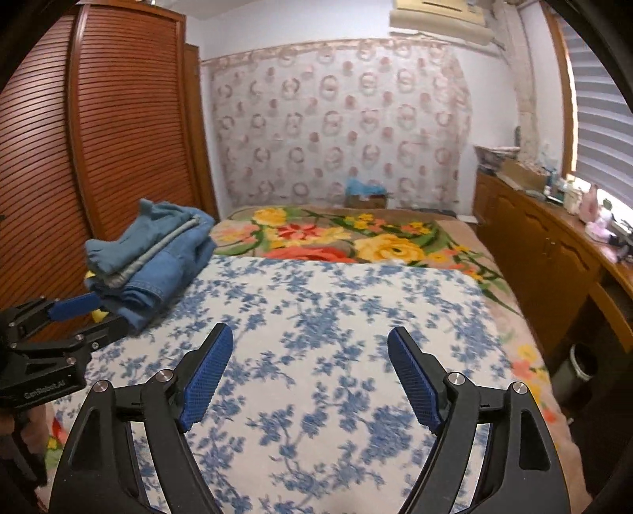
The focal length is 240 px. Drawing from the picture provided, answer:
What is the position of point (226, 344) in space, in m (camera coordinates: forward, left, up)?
(0.109, 0.041, -0.040)

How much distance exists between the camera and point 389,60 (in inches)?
54.40

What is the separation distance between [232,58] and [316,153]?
1261mm

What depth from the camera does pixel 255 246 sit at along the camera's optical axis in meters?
1.122

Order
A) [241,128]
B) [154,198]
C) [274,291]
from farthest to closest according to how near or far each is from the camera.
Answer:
[241,128] → [154,198] → [274,291]

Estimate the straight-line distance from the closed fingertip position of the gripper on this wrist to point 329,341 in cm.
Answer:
18.8

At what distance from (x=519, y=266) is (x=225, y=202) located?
2.591 metres

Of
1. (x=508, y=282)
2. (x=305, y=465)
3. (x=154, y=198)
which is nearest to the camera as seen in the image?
(x=305, y=465)

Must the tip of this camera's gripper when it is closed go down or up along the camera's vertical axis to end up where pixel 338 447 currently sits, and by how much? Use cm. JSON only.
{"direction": "down", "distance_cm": 14.2}

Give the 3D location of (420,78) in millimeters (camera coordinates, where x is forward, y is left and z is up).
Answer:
(1399, -892, 1474)

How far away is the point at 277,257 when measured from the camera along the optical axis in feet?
3.386

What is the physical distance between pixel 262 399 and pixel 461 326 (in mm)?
282

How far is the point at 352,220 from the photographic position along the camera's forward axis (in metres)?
1.324

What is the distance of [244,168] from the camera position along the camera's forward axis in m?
2.130

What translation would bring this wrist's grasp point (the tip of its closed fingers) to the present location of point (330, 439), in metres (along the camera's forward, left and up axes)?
(0.063, -0.019, -0.137)

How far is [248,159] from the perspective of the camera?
2.079 m

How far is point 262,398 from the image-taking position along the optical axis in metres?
0.237

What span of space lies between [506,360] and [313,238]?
1.026 meters

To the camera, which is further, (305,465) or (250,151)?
(250,151)

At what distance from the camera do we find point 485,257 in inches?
36.51

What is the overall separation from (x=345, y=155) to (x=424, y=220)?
98.3cm

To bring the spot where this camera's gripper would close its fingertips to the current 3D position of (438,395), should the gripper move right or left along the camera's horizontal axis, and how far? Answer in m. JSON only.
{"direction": "right", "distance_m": 0.044}

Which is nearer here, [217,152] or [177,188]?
[177,188]

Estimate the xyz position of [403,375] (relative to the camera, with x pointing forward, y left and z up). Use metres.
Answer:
(0.097, -0.043, -0.052)

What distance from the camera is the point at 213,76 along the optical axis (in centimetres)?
167.2

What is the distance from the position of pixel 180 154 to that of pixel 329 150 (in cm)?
124.3

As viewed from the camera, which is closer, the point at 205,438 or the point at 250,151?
the point at 205,438
